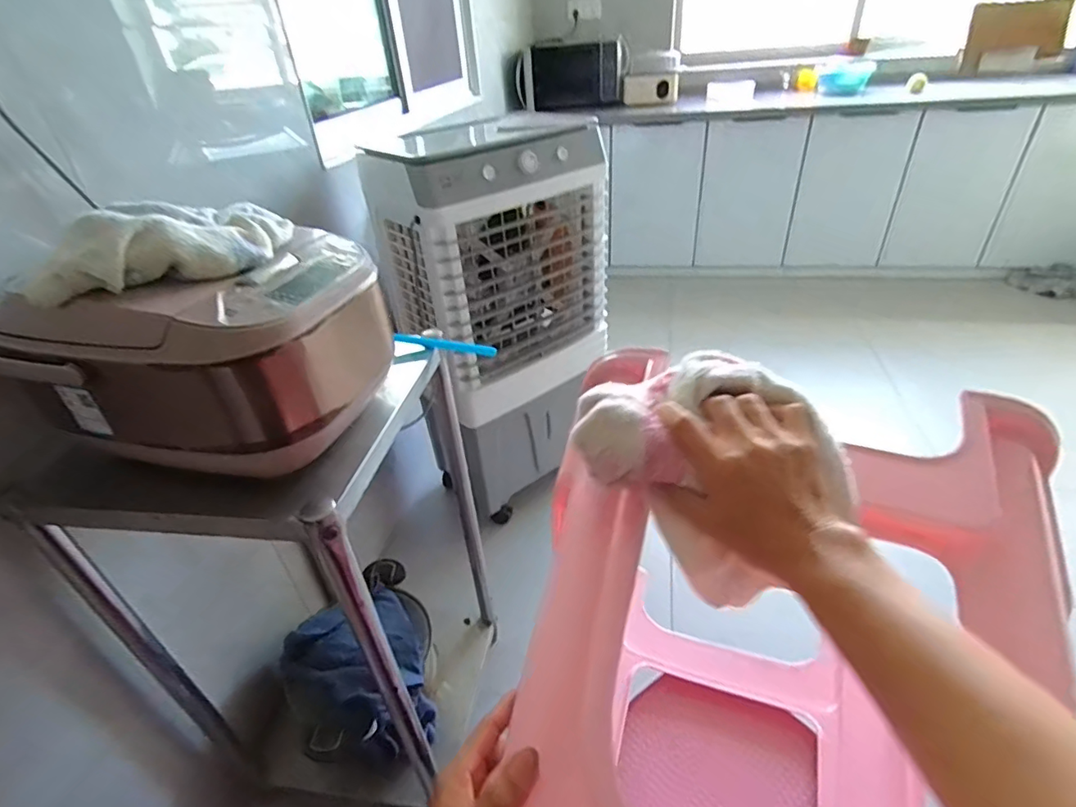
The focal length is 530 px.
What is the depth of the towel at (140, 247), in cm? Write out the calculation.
Edge pixels: (32, 273), (295, 229)
Actual size ≈ 26.2 cm
Size in the image = √((295 − 32)² + (273 − 229)²) = 267 px
Distance from the camera = focal length × actual size / size in the image = 530 × 26.2 / 267 = 52.0 cm
